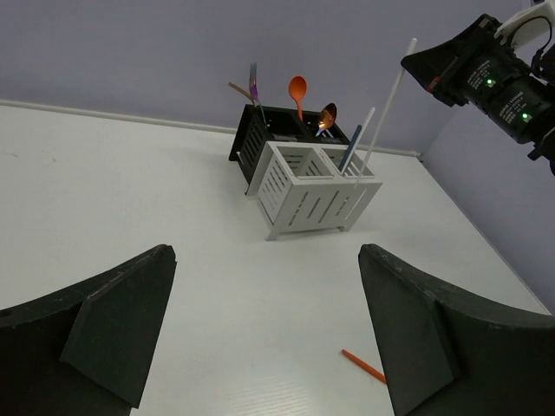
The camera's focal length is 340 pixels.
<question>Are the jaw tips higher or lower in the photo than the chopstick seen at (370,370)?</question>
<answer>The jaw tips are higher in the photo.</answer>
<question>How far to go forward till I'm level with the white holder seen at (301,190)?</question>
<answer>27.0 centimetres forward.</answer>
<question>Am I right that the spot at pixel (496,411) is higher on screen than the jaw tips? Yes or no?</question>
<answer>No.</answer>
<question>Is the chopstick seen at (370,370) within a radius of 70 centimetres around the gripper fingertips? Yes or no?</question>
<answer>yes</answer>
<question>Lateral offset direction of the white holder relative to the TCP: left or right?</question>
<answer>Going by the photo, right.</answer>
